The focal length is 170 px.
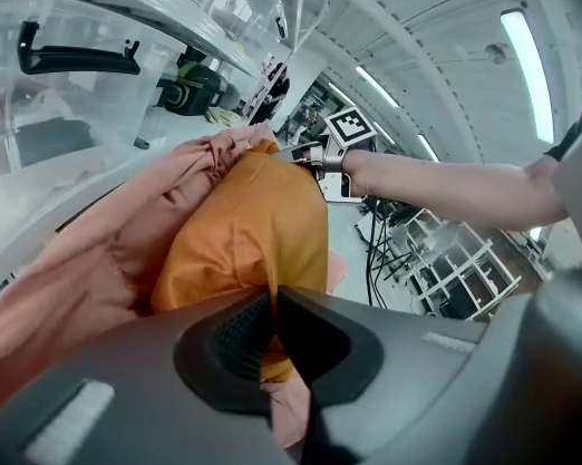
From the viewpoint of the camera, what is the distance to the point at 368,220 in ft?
10.613

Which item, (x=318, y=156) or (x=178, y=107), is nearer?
(x=318, y=156)

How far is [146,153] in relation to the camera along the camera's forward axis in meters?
0.322

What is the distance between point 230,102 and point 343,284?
216.8cm

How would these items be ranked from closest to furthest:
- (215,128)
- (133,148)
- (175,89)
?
1. (133,148)
2. (175,89)
3. (215,128)

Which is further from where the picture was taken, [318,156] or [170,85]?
[170,85]

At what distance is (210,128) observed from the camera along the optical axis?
71.7 cm

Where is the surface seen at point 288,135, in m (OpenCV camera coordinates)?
(-0.036, -2.928, 4.569)

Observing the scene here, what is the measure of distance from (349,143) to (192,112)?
2.830 feet

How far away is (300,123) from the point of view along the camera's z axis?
4493 millimetres

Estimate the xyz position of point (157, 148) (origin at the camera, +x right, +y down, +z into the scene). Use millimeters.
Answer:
(-385, -234, 359)

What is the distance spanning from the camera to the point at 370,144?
248mm

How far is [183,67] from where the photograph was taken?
1.461ft

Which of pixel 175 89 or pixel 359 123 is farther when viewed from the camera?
pixel 175 89

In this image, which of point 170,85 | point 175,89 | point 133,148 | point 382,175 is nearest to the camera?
point 382,175

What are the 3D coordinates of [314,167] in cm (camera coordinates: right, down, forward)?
(4.3, -11.1, 27.6)

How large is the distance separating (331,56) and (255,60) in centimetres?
431.5

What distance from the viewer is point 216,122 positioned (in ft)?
2.700

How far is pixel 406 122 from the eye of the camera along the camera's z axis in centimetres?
350.5

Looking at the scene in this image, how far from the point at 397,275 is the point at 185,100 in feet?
12.662

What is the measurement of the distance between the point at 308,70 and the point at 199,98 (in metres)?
4.762

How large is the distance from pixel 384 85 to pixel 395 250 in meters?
3.673

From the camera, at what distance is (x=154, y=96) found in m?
0.366
